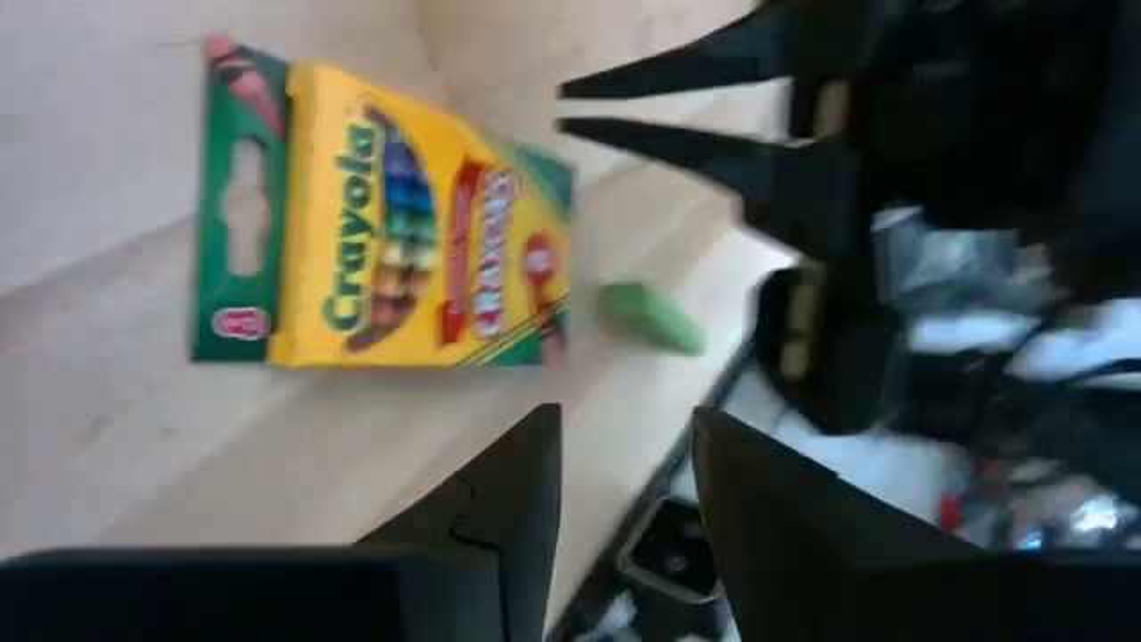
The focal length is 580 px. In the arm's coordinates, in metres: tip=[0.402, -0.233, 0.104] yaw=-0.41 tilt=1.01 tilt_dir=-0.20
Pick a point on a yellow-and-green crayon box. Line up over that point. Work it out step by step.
Yellow-and-green crayon box: pixel (425, 261)
Where the gripper would land: (379, 375)
Offset right in the picture ≈ 0.016 m
Offset up in the picture ≈ 0.028 m
Picture right, in the arm's axes = (cos(yaw), sin(yaw)) = (cos(-0.41), sin(-0.41)) = (0.917, -0.399)
Picture up, in the arm's axes = (-sin(yaw), cos(yaw)) = (0.399, 0.917)
Move = offset right × picture right + offset up × picture up = 0.016 × (0.917, -0.399) + 0.028 × (0.399, 0.917) = (0.026, 0.019) m
Goal = tip + move = (0.402, -0.233) + (0.026, 0.019) = (0.428, -0.214) m
Length of the move = √(0.026² + 0.019²) = 0.032 m
Lined up already (within 0.02 m)? 0.032 ≥ 0.02, so no
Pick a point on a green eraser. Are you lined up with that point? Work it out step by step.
Green eraser: pixel (632, 302)
Where the gripper would land: (379, 375)
Offset right in the picture ≈ 0.112 m
Offset up in the picture ≈ 0.007 m
Picture right, in the arm's axes = (cos(yaw), sin(yaw)) = (cos(-0.41), sin(-0.41)) = (0.917, -0.399)
Picture up, in the arm's axes = (-sin(yaw), cos(yaw)) = (0.399, 0.917)
Move = offset right × picture right + offset up × picture up = 0.112 × (0.917, -0.399) + 0.007 × (0.399, 0.917) = (0.105, -0.038) m
Goal = tip + move = (0.402, -0.233) + (0.105, -0.038) = (0.507, -0.271) m
Length of the move = √(0.105² + (-0.038)²) = 0.112 m
Lined up (within 0.02 m)? 0.112 ≥ 0.02, so no
